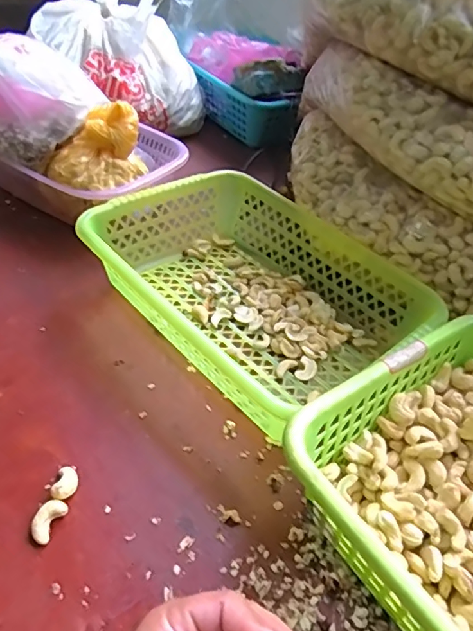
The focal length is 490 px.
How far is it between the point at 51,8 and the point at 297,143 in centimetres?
48.4

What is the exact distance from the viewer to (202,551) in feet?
1.158

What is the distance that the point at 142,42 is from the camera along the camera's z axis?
29.87 inches

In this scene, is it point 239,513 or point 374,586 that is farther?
point 239,513

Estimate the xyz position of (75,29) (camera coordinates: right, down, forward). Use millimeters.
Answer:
(-250, -445, 765)

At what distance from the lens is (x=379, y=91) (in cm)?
51.3

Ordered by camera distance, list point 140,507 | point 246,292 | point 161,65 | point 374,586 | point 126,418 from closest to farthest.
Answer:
point 374,586 < point 140,507 < point 126,418 < point 246,292 < point 161,65

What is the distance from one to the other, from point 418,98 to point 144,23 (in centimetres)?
48.1

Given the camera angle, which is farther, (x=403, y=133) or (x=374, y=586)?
(x=403, y=133)

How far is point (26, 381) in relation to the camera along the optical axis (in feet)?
1.441

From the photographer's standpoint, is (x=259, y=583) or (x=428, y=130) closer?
(x=259, y=583)

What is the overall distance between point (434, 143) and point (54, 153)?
413 mm

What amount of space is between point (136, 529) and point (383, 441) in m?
0.201

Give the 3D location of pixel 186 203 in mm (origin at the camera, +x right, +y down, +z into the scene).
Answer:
(-60, -135, 594)

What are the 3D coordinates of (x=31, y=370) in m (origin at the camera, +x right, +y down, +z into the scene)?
(-0.186, 0.050, 0.447)

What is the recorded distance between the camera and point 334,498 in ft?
0.968

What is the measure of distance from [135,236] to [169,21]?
643 mm

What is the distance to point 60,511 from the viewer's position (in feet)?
1.149

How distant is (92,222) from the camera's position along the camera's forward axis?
1.672 ft

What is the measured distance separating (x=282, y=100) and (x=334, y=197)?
320mm

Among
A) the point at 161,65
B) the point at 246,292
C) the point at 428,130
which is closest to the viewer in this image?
the point at 428,130

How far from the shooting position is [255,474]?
0.403 metres

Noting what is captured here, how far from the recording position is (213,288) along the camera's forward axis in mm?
560
